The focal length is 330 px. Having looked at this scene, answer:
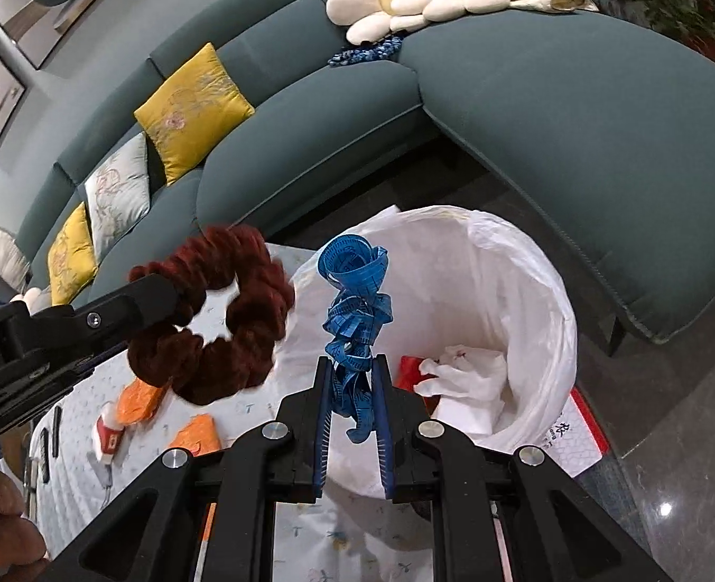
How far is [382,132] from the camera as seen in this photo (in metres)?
0.762

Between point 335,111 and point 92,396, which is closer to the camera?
point 92,396

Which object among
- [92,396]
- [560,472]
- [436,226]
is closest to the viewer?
[560,472]

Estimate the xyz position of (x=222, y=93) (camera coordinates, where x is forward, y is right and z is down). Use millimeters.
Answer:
(922, -466, -684)

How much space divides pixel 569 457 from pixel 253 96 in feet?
4.459

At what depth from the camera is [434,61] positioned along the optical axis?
646mm

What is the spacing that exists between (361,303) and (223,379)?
0.067 m

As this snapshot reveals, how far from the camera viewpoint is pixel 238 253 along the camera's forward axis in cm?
14.7

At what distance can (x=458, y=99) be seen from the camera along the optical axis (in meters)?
0.560

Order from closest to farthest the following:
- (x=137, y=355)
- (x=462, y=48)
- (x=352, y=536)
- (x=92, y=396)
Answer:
1. (x=137, y=355)
2. (x=352, y=536)
3. (x=92, y=396)
4. (x=462, y=48)

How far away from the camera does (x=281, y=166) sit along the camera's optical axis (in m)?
0.772

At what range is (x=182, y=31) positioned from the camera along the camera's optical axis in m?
0.885

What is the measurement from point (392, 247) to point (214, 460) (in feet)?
0.982

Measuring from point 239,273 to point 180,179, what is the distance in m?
1.127

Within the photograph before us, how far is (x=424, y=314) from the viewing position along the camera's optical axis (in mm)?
427

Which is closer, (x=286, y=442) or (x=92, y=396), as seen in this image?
(x=286, y=442)

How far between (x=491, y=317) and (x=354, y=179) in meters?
0.649

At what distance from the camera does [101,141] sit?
1.046m

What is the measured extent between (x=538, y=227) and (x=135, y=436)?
3.228 feet

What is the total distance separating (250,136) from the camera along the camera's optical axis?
0.856 meters

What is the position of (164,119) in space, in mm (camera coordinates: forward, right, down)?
(942, -716, -634)

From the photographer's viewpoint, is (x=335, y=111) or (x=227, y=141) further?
(x=227, y=141)

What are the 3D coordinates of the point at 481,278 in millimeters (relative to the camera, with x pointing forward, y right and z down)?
(323, 129, -13)
